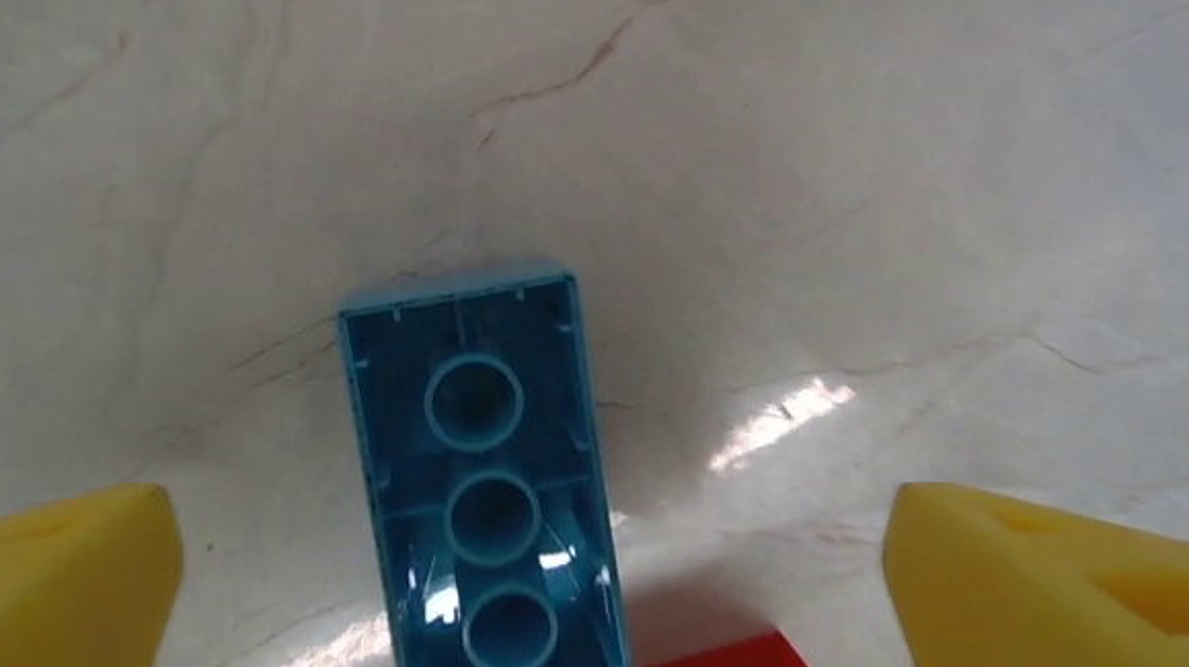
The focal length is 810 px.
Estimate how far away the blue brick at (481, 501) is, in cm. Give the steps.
Actual size ≈ 3.1 cm
Endpoints: (373, 518), (602, 484)
Apparent size = √((602 - 373)² + (518 - 484)²) = 232 px
Depth = focal length × actual size / apparent size = 810 × 3.1 / 232 = 10.8 cm
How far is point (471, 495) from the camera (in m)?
0.109
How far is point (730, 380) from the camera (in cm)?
13.4
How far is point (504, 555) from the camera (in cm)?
10.7
